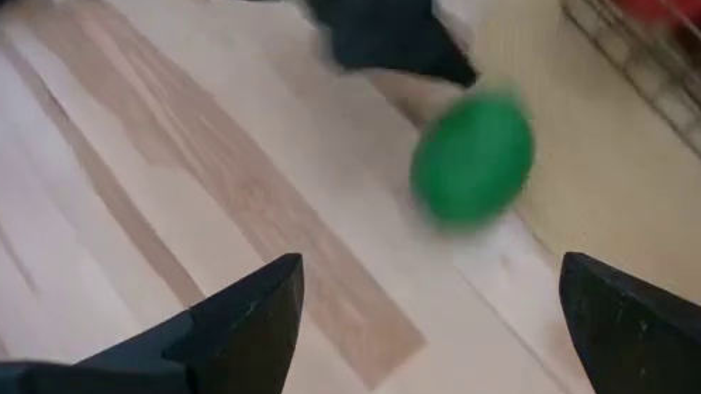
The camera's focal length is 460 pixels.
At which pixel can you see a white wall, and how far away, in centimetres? not in this picture
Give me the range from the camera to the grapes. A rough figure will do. grapes not visible
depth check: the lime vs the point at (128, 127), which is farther the point at (128, 127)
